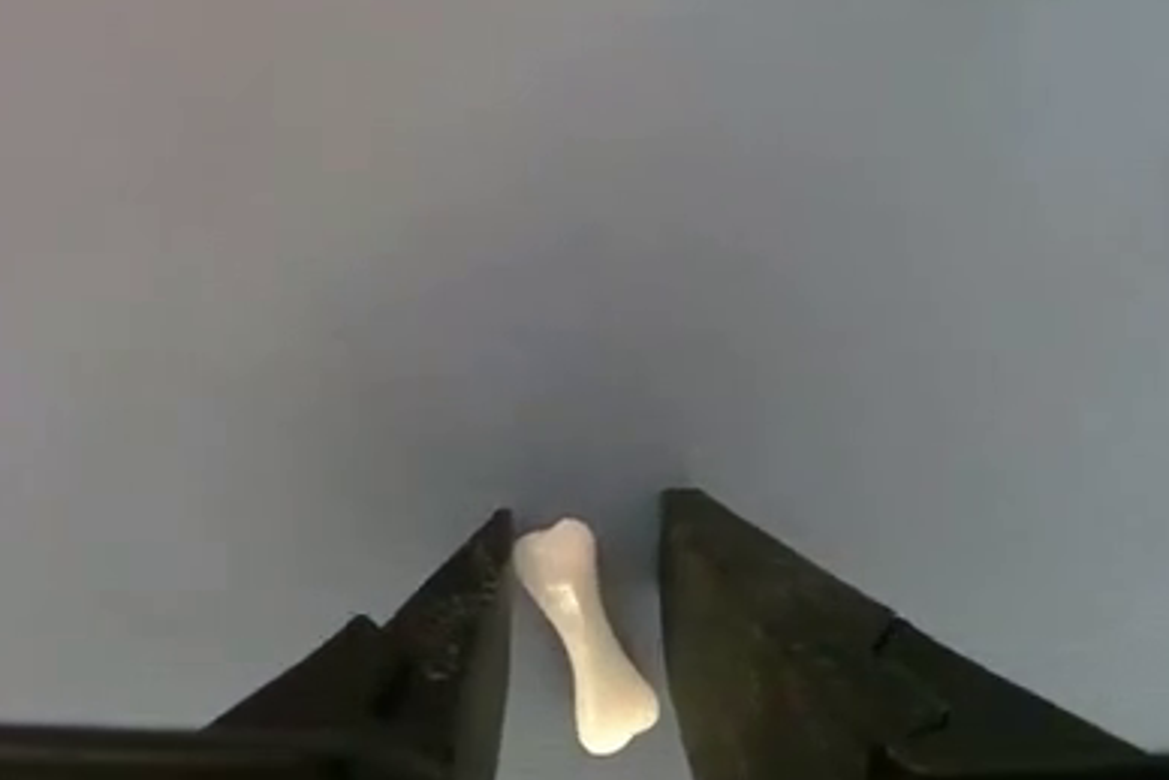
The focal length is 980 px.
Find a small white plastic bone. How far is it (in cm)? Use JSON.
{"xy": [619, 709], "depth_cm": 9.8}
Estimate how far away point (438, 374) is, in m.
0.099
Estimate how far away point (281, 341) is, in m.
0.100
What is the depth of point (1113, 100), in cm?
9.7
